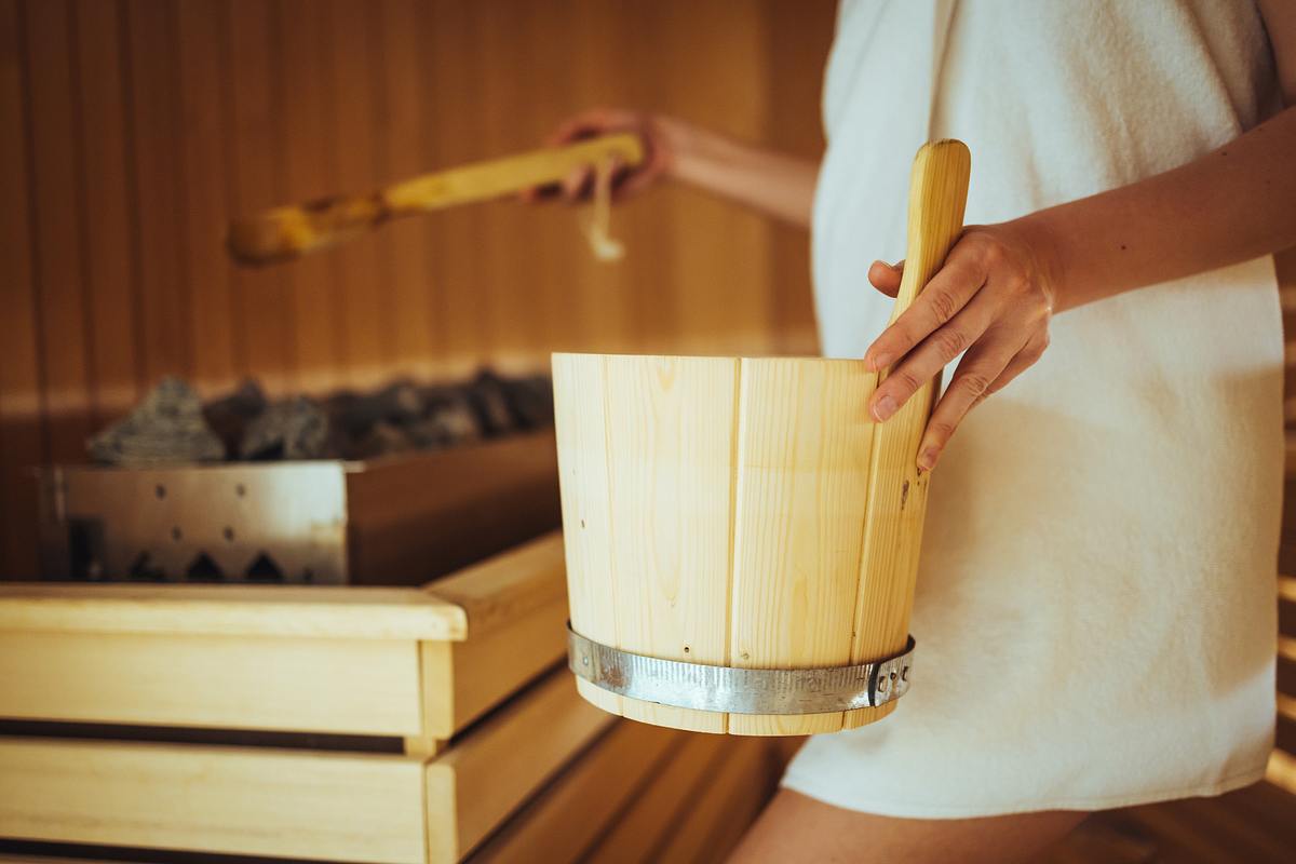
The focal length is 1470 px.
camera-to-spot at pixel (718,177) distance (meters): 1.55
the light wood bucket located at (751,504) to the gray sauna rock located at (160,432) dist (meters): 0.79
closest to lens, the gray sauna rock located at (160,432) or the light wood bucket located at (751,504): light wood bucket
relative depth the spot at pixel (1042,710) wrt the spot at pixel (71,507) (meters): -0.32
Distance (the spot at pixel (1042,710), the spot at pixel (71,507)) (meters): 0.90
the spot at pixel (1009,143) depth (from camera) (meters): 1.08
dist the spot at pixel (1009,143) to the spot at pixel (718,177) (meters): 0.51
